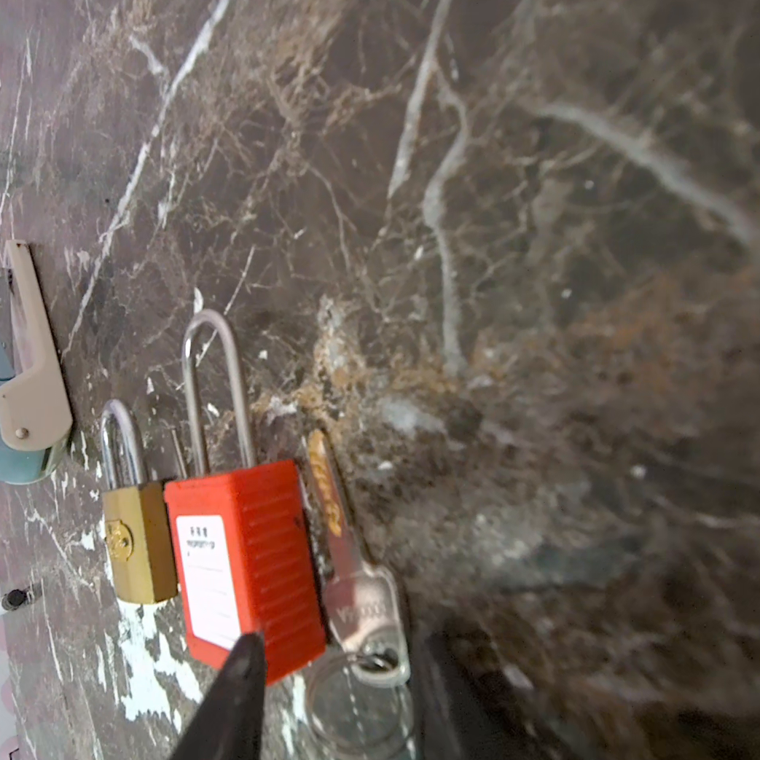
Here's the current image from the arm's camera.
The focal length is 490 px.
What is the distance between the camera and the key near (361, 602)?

It's about 109 mm away.

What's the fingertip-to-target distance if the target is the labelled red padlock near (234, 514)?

My estimate: 35 mm.

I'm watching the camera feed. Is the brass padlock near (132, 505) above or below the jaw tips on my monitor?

In the image, the brass padlock near (132, 505) is above the jaw tips.

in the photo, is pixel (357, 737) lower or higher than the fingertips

Pixel (357, 737) is lower in the photo.

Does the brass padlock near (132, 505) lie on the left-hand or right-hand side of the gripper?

Easy: left.

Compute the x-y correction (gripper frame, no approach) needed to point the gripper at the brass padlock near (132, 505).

Move the gripper 71 mm left and 28 mm down.

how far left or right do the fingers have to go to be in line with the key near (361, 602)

I'd say 7 mm right.

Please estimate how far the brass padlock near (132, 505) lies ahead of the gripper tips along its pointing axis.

About 77 mm, forward only.

